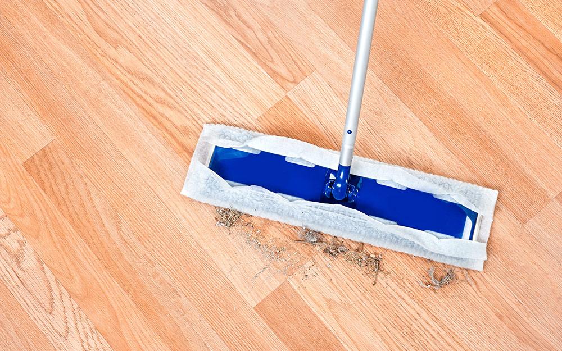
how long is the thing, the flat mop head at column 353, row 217 roughly 42.9 cm
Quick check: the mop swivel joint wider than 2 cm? yes
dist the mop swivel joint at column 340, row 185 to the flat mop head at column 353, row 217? roughly 4.8 cm
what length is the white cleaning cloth roughly 42.8 cm
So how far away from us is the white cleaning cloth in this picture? roughly 105.4 cm
